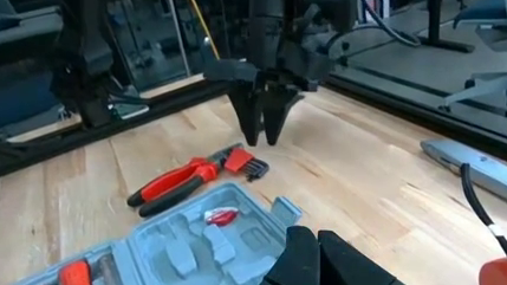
Question: how far ahead along the gripper direction is the case near (142, 265)
[A] 202 mm
[B] 400 mm
Answer: A

Question: You're looking through the wrist camera. How would you move to aim straight at the case near (142, 265)?
[A] 139 mm to the right, 136 mm up
[B] 139 mm to the left, 136 mm up
[C] 139 mm to the left, 136 mm down
[D] 139 mm to the right, 136 mm down
Answer: C

